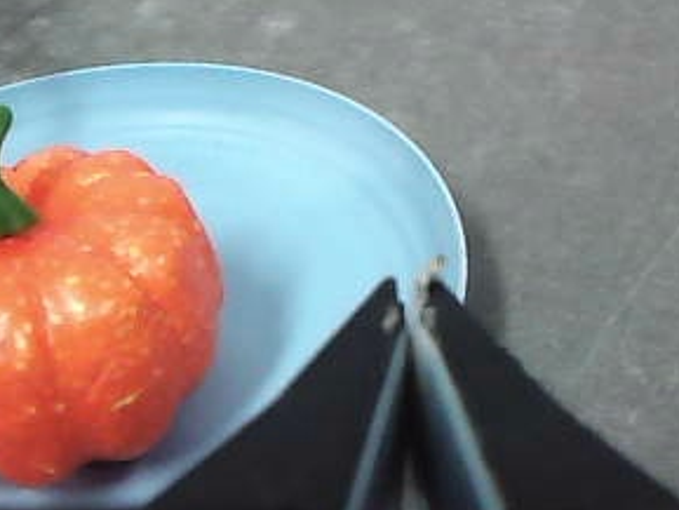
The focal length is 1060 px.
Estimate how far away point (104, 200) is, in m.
0.248
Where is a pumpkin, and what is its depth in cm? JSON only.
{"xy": [48, 309], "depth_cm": 22.7}
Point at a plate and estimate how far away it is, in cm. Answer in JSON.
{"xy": [273, 175], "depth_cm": 34.0}
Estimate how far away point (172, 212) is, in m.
0.248
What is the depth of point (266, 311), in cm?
29.4
